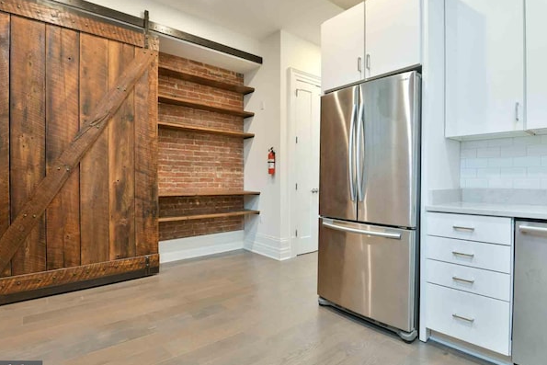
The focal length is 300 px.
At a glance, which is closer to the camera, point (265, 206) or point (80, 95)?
point (80, 95)

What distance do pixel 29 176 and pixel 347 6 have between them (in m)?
3.37

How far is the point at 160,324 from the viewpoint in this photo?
232cm

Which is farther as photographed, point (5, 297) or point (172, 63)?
point (172, 63)

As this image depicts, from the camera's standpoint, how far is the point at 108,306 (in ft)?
8.64

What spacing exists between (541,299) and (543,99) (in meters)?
1.19

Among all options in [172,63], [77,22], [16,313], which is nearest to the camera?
[16,313]

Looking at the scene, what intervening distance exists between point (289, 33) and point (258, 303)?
356 cm

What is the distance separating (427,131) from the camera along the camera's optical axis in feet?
6.85

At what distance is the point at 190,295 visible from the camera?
9.45ft

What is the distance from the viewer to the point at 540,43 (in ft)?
6.18

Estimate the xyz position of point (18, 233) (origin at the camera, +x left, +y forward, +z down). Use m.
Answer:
(2.28, 2.70, 0.46)

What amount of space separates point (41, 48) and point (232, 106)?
8.01 ft

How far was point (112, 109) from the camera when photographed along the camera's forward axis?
3159 millimetres

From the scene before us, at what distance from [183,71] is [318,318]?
136 inches

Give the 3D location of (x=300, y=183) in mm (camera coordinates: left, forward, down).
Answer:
(-394, 4469, 14)

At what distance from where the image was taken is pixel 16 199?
106 inches

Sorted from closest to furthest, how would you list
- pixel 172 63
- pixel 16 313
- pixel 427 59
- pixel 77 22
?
pixel 427 59
pixel 16 313
pixel 77 22
pixel 172 63

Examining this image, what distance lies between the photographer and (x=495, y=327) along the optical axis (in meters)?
1.78

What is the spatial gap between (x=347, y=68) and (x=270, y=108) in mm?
1950

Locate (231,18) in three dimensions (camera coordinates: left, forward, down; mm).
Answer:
(547, 3917, -2113)

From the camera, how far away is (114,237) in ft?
10.5

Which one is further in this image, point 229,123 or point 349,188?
point 229,123
